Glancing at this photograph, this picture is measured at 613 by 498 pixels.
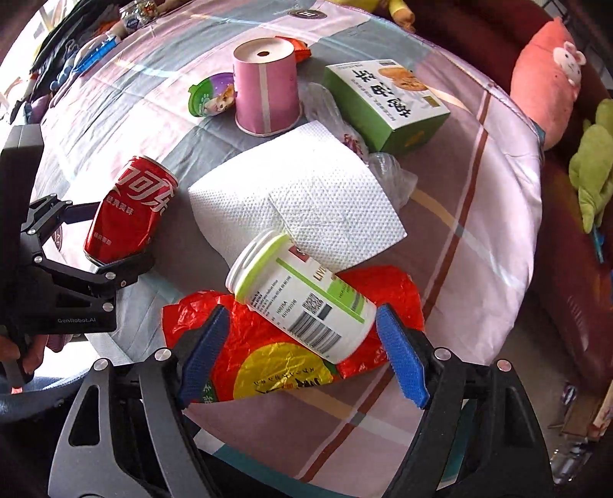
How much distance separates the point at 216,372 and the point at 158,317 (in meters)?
0.082

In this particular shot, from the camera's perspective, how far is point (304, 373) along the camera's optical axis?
148mm

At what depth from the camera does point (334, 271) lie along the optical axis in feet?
0.539

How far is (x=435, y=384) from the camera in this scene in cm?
6.1

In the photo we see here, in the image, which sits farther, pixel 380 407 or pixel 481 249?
pixel 481 249

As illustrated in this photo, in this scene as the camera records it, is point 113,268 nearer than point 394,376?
Yes

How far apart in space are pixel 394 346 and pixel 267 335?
0.089 m

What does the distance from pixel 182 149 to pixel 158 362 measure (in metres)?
0.216

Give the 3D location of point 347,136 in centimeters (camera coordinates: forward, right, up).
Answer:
(18.1, 3.8, 9.3)

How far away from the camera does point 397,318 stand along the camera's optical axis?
99 mm

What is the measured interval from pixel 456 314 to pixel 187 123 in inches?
13.64

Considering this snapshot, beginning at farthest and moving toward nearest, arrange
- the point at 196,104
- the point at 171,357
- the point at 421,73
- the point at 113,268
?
the point at 421,73 > the point at 196,104 > the point at 113,268 > the point at 171,357

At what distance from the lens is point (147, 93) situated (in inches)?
9.13

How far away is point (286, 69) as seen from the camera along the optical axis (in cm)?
15.3

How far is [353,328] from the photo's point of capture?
0.411ft

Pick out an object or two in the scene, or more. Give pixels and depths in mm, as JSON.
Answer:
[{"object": "red crinkled snack bag", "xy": [268, 356], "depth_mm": 145}, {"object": "small pet-food tub", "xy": [213, 96], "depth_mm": 181}, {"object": "white lidless jar", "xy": [303, 299], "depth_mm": 125}, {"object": "checked cloth", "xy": [479, 199], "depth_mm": 218}, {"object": "pink paper cup", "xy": [266, 92], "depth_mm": 169}, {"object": "green box", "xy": [383, 104], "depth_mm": 163}]

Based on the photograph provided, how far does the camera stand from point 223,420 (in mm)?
152

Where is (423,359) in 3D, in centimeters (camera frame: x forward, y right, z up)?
(7.1, 4.4, -4.1)
